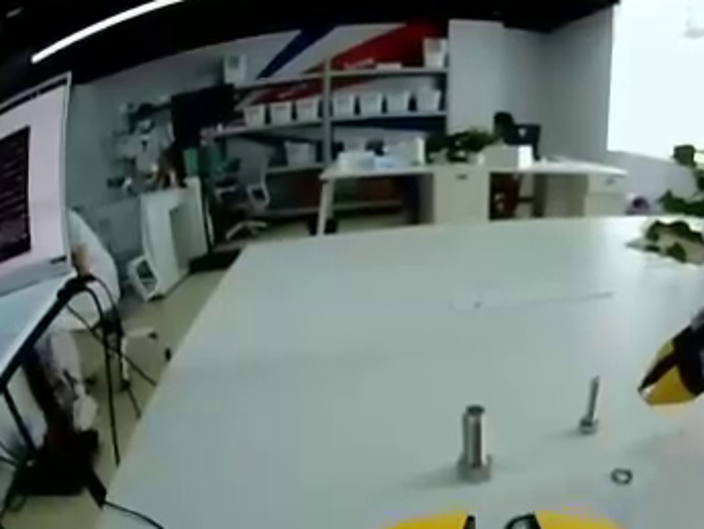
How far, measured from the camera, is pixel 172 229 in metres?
3.70

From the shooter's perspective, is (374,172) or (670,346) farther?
(374,172)

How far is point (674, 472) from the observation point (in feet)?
0.88

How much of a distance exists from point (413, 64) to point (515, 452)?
18.200 ft

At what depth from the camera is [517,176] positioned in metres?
3.99

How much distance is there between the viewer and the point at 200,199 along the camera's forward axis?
150.04 inches

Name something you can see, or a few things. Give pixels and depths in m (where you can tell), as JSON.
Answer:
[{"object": "stand", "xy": [25, 352]}, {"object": "slim stud", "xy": [592, 407], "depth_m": 0.345}, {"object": "thick stud", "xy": [474, 442], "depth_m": 0.318}]

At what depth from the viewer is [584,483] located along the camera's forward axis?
0.953ft

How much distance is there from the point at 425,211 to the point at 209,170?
204.8cm

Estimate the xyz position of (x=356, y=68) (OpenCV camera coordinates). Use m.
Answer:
(-0.099, -2.469, 5.149)

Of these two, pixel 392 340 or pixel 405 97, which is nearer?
pixel 392 340

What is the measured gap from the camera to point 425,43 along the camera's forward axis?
4949 millimetres

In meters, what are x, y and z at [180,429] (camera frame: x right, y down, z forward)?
(-0.210, 0.175, 0.450)

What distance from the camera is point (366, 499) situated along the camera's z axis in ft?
1.07

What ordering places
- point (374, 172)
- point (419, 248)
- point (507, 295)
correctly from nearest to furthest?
1. point (507, 295)
2. point (419, 248)
3. point (374, 172)

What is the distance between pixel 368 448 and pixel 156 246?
130.31 inches

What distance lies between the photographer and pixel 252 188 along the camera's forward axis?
488.3 centimetres

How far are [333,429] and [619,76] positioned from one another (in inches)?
181.65
